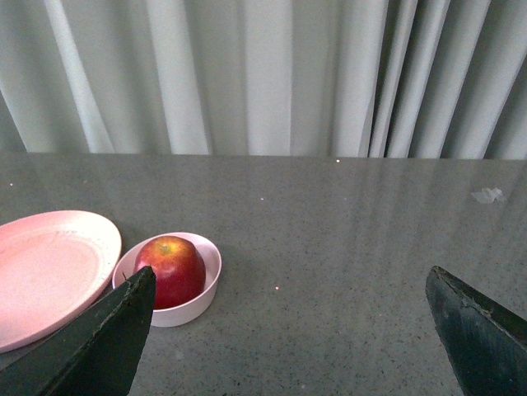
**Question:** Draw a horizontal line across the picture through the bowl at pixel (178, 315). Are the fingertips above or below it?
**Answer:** Above

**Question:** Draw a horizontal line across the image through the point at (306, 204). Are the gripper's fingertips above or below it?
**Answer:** Below

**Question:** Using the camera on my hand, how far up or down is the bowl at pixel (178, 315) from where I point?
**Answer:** 211 millimetres down

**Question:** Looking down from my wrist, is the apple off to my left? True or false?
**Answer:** True

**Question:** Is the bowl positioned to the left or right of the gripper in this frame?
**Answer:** Left

